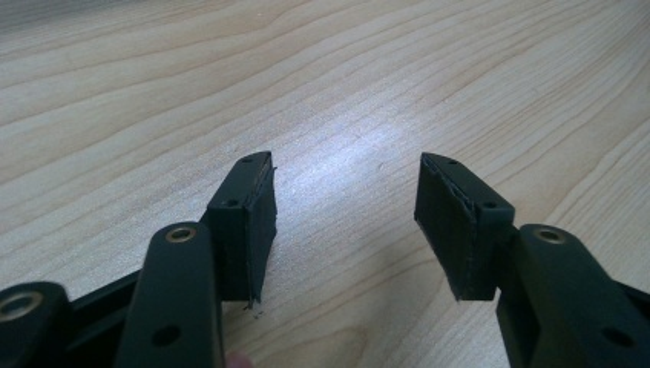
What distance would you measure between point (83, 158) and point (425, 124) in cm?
12.8

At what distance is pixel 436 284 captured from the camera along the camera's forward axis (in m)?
0.116

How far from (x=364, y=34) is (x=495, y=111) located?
0.072 meters

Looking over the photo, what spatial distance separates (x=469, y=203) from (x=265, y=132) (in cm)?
7.8

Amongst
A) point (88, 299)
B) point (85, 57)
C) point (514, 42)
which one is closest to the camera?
point (88, 299)

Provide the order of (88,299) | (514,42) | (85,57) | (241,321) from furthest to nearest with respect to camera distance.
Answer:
1. (514,42)
2. (85,57)
3. (241,321)
4. (88,299)

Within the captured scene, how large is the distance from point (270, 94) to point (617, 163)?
0.167 meters

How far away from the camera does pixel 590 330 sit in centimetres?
4.8

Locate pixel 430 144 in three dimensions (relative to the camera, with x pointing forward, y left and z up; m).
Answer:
(0.140, -0.044, 0.017)

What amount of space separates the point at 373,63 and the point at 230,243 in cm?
11.1

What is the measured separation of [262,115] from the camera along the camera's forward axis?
5.04 inches

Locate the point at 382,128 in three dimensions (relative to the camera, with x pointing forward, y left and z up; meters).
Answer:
(0.138, -0.024, 0.023)

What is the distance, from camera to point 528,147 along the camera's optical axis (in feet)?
0.496

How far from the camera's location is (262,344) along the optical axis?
0.319 feet

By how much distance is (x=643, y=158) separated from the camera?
0.541ft

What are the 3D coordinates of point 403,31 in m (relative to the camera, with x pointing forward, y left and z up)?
(0.165, -0.039, 0.076)

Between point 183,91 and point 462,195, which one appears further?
point 183,91

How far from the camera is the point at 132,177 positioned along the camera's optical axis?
10.8 cm

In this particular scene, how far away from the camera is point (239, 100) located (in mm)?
129

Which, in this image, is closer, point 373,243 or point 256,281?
point 256,281

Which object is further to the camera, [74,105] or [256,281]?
[74,105]

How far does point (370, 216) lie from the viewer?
121mm

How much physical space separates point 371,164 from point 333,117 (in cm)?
2.5
